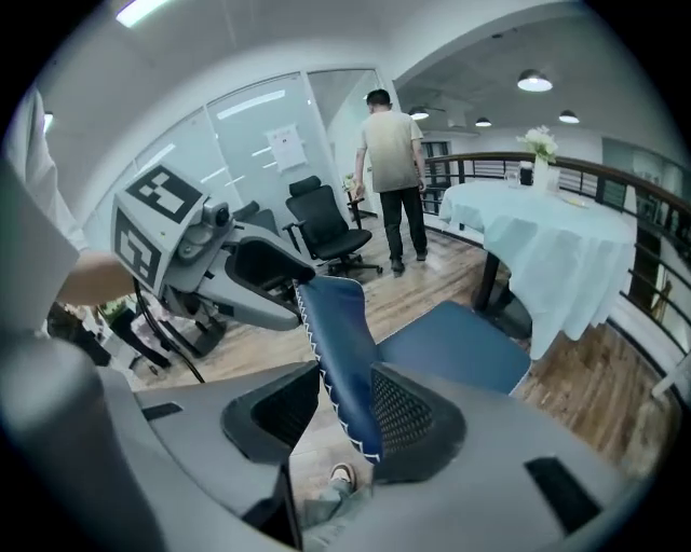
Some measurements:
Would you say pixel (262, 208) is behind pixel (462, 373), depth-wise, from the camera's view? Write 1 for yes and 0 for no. 1
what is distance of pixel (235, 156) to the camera 1.27 m
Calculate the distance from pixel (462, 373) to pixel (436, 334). 0.16 m
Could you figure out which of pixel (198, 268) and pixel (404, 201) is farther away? Pixel (404, 201)
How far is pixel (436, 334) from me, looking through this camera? 0.51 m
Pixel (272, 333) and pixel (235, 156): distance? 1.85 m
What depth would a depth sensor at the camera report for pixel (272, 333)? 1.38 m
